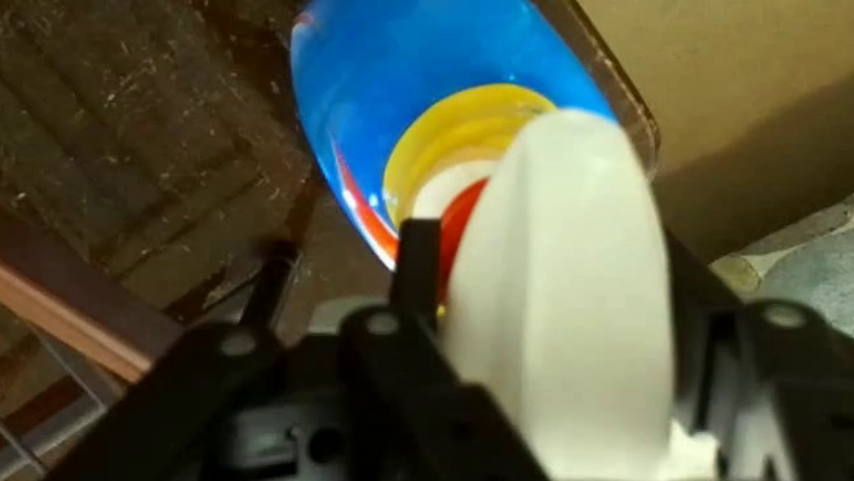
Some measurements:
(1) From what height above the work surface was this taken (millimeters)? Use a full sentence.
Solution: The lens's height over the work surface is 375 mm.
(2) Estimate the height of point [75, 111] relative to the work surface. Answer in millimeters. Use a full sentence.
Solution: Measured up from the work surface, point [75, 111] is at 0 mm.
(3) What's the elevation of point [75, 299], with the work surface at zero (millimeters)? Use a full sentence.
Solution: Point [75, 299] is 163 mm above the work surface.
